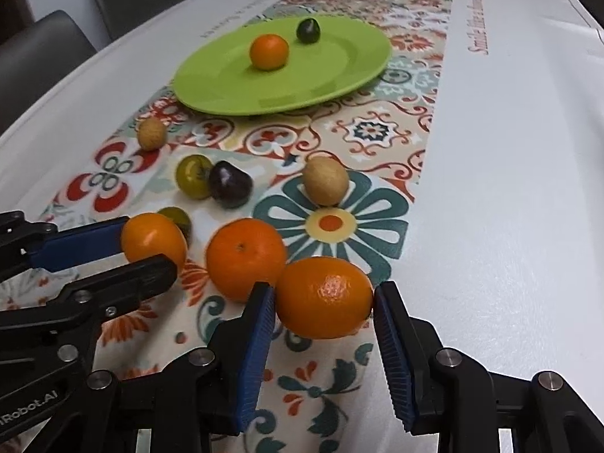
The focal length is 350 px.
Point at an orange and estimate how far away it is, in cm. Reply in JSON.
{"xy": [323, 298], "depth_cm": 11.5}
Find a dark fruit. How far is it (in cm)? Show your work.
Position in the image: (228, 182)
Opposite edges: (209, 175), (249, 198)
Size in pixels = √((249 - 209)² + (198 - 175)²) = 46 px
True size ≈ 2.8 cm
Depth = focal length · true size / size in pixels = 350 · 2.8 / 46 = 21.3 cm
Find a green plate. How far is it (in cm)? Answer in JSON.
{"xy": [219, 80], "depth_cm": 33.1}
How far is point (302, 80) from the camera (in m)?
0.312
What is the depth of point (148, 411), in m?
0.062
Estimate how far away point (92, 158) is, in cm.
27.9
